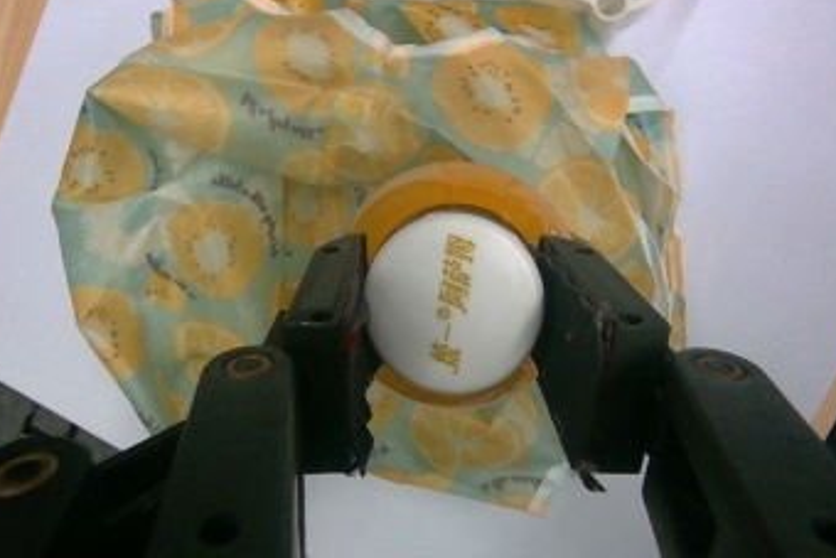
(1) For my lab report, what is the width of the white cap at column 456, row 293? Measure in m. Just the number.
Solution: 0.031
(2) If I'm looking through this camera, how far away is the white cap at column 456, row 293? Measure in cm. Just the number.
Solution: 9.5
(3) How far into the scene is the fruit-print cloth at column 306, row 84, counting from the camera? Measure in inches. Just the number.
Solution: 8.9
